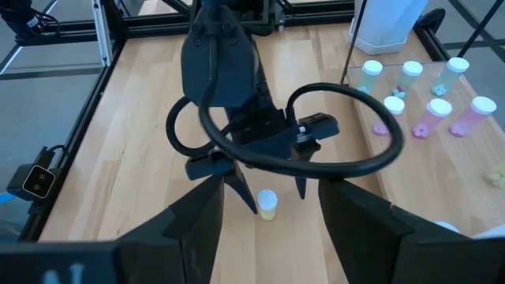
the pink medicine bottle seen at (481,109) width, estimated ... 2.5 cm
